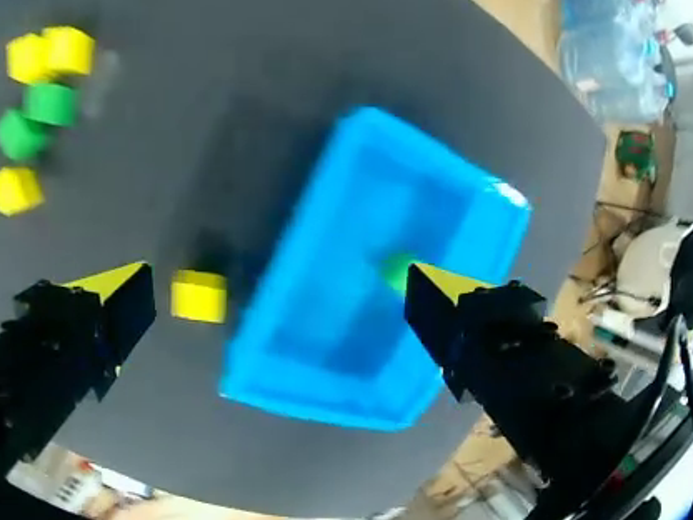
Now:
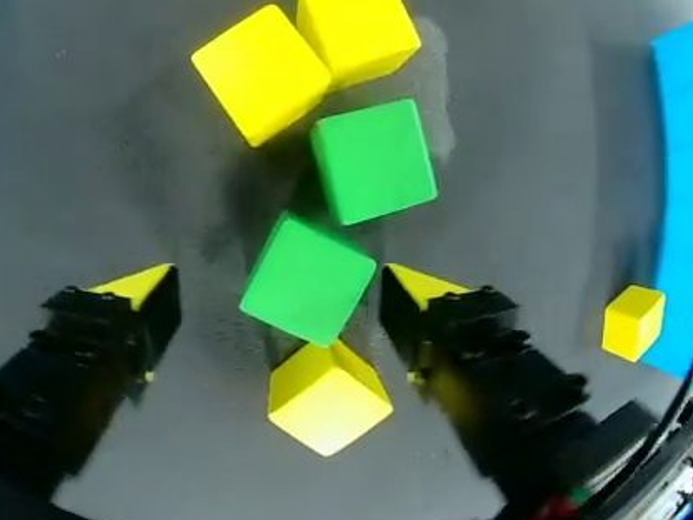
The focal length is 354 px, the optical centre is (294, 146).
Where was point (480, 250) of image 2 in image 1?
[96, 167]
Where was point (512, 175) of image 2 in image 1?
[122, 142]
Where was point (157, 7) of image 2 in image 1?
[33, 20]
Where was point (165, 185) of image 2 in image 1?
[11, 92]
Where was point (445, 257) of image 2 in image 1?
[81, 161]
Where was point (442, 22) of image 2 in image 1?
[122, 61]
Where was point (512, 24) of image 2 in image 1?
[162, 71]
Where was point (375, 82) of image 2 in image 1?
[82, 79]
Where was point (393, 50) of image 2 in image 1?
[68, 71]
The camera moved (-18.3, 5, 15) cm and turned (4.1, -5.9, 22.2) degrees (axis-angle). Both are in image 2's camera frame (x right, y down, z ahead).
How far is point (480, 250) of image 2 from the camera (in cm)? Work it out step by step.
Same point in image 1: (96, 167)
Lens distortion: too large to triangulate
Depth by eye: about 11.5 cm
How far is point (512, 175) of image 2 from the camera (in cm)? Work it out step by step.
Same point in image 1: (122, 142)
Lens distortion: too large to triangulate
Depth by eye: about 11.8 cm
